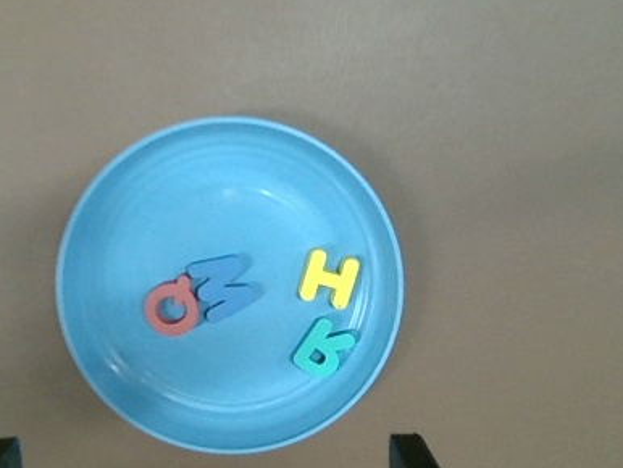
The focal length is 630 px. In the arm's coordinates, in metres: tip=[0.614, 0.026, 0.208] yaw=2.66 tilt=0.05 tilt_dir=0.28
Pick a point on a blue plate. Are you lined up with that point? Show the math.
Blue plate: pixel (215, 191)
Going straight down, the gripper lands at: (239, 266)
Gap right in the image ≈ -0.014 m
Gap up in the image ≈ 0.044 m
Image right, in the arm's axes = (cos(yaw), sin(yaw)) = (cos(2.66), sin(2.66)) = (-0.886, 0.463)
Image up, in the arm's axes = (-sin(yaw), cos(yaw)) = (-0.463, -0.886)
Move = gap right × image right + gap up × image up = -0.014 × (-0.886, 0.463) + 0.044 × (-0.463, -0.886) = (-0.008, -0.045) m
Target = tip + move = (0.614, 0.026) + (-0.008, -0.045) = (0.606, -0.019) m
Distance to move = √((-0.008)² + (-0.045)²) = 0.046 m
Lined up (within 0.02 m)? 0.046 ≥ 0.02, so no
